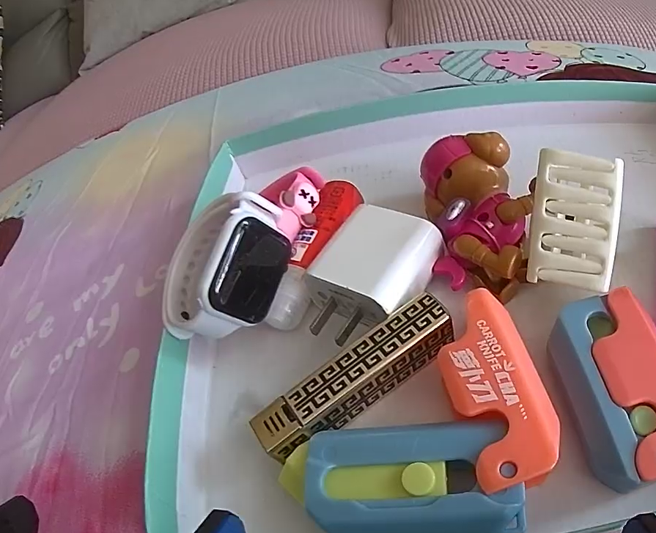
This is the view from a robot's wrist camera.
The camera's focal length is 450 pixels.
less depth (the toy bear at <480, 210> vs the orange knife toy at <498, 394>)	The orange knife toy
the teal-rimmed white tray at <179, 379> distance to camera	17.6 centimetres
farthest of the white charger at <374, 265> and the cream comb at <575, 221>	The white charger
